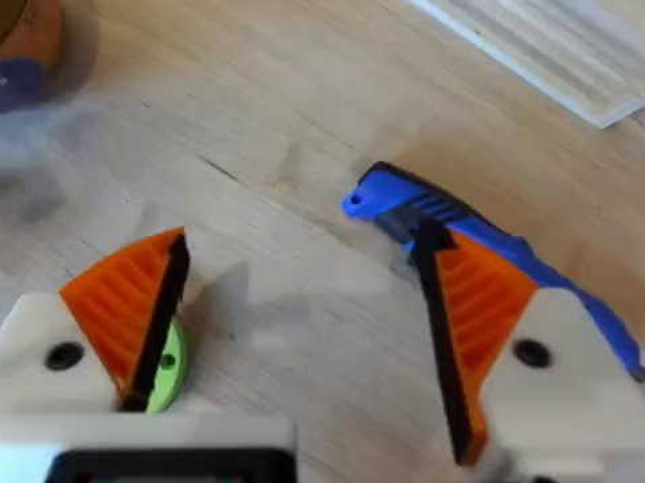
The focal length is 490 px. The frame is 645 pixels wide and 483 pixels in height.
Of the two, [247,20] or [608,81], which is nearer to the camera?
[608,81]

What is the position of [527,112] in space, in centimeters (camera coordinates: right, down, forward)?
(15.8, -10.1, 39.3)

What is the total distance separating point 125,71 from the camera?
1.206ft

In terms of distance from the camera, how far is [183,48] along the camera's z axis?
1.237ft

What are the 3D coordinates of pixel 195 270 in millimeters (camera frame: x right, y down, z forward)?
(-89, 20, 339)

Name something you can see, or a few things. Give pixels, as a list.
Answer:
- screwdriver (515,251)

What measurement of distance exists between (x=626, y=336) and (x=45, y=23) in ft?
1.39

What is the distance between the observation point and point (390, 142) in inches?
14.78

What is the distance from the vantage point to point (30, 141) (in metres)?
0.35

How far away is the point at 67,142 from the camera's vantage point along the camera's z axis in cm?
35.0

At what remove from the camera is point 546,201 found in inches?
14.83

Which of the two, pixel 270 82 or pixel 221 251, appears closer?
pixel 221 251

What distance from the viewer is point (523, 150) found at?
15.13 inches

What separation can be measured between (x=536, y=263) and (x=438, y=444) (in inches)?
5.26

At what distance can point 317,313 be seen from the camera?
0.34 m

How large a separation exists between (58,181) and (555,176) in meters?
0.37

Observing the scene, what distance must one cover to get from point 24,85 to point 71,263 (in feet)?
0.40
